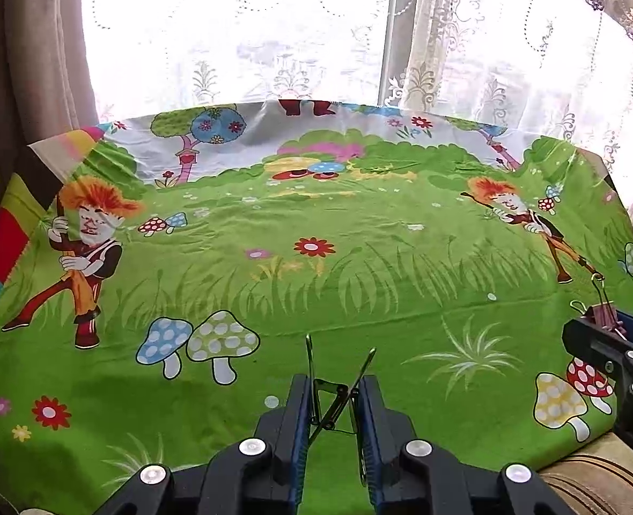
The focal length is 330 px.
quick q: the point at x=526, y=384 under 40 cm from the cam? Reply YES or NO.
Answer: YES
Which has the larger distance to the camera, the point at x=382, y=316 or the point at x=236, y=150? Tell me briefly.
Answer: The point at x=236, y=150 is more distant.
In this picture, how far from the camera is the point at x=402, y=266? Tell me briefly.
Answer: I'd estimate 32.3 cm.
